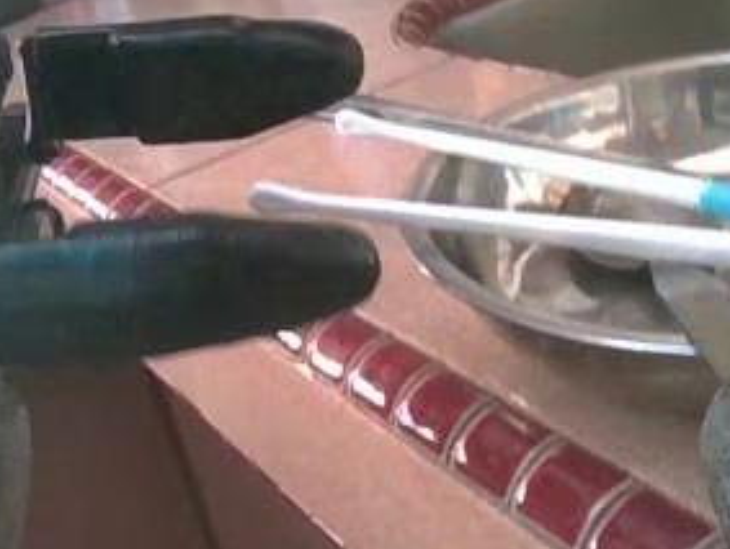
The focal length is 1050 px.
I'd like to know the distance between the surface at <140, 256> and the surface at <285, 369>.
10.1 centimetres
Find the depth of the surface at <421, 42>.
49.6 centimetres
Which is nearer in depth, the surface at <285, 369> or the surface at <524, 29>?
the surface at <285, 369>
